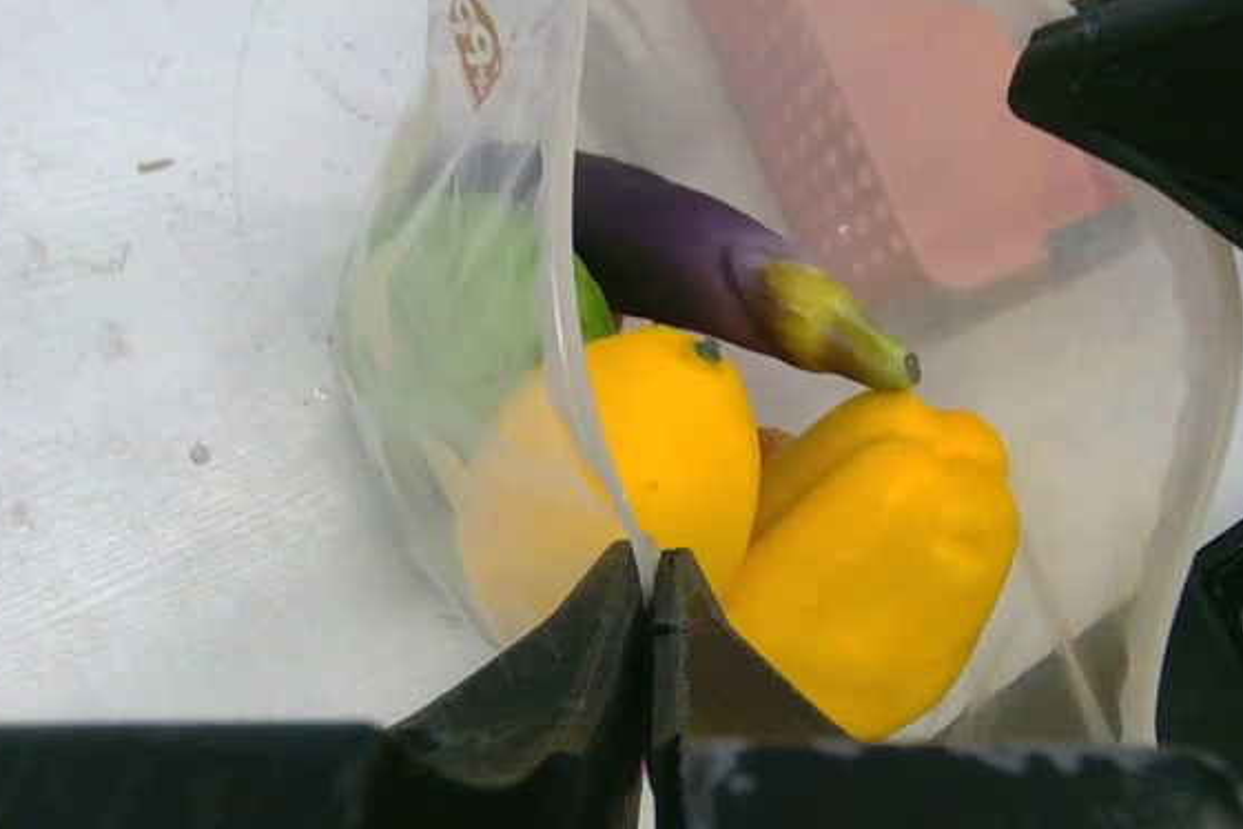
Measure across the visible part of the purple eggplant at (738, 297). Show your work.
Real size: about 3.0 cm
Edge pixels: (726, 339), (760, 224)
Size in pixels = sqrt((760 - 726)^2 + (339 - 224)^2) = 120 px
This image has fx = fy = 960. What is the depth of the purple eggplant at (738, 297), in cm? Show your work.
Distance from the camera = focal length * real size / size in pixels = 960 * 3.0 / 120 = 24.0 cm
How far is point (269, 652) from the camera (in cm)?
34.1
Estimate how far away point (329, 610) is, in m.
0.351
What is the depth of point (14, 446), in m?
0.323
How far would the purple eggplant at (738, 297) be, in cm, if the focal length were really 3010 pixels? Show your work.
Distance from the camera = focal length * real size / size in pixels = 3010 * 3.0 / 120 = 75.2 cm
